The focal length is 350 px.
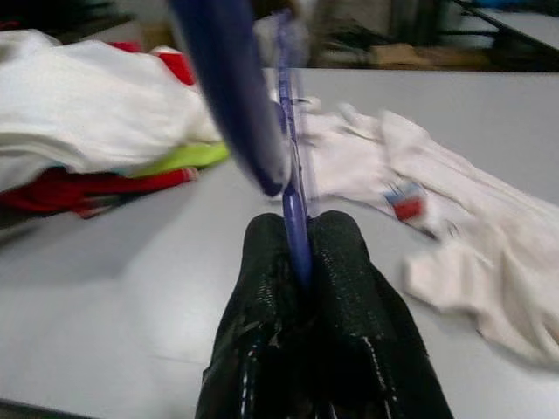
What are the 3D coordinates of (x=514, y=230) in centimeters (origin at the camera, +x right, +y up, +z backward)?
(17.4, -1.8, -26.6)

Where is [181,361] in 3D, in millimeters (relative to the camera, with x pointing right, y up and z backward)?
(-57, -89, -203)

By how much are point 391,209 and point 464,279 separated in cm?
9.1

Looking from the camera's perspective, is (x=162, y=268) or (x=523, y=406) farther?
(x=162, y=268)

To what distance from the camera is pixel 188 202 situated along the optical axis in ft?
1.044

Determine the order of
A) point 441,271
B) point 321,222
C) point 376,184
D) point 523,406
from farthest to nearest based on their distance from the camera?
1. point 376,184
2. point 441,271
3. point 523,406
4. point 321,222

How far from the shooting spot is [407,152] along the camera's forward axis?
377 mm

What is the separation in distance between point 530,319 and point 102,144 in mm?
324

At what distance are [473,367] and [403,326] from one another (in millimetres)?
178

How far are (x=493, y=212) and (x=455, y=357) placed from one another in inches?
5.42

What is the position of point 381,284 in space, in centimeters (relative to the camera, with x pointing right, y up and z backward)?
(1.9, -1.4, -6.6)

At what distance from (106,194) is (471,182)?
33.6 cm

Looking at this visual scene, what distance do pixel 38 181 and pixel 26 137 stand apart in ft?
0.221

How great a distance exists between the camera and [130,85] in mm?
331

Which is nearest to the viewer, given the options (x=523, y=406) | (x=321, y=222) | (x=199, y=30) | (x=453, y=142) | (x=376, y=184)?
(x=199, y=30)

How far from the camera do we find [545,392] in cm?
18.9

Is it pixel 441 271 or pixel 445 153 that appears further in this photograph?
pixel 445 153

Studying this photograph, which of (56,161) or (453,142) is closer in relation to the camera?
(56,161)

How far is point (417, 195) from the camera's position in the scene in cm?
31.2

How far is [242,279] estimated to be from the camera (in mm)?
67

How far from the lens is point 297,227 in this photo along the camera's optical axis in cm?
7.7

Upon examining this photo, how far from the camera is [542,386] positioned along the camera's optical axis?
0.626 feet

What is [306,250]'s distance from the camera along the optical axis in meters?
0.074
